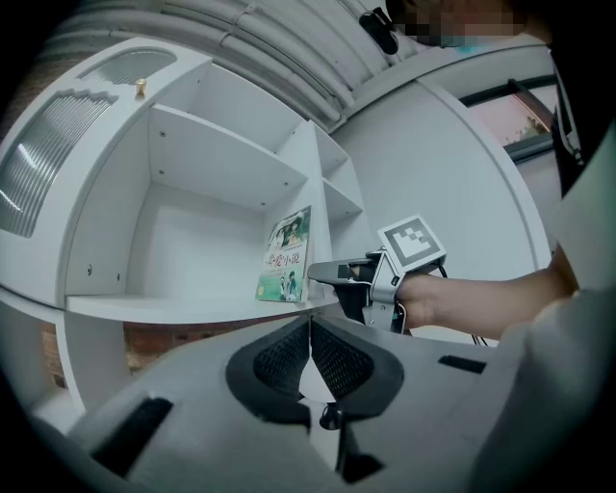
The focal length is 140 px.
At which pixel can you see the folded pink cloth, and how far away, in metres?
No folded pink cloth in this image.
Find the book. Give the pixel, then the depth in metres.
(286, 255), 0.318 m
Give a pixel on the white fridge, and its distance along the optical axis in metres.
Not in the image.
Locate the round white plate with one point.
Round white plate not visible.
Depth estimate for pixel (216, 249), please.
0.380 m.
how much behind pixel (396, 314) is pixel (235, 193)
0.237 m.
